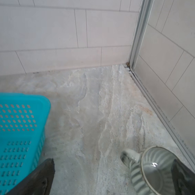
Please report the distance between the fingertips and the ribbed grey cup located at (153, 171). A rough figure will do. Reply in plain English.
The gap between the jaw tips and the ribbed grey cup located at (153, 171) is about 21 centimeters.
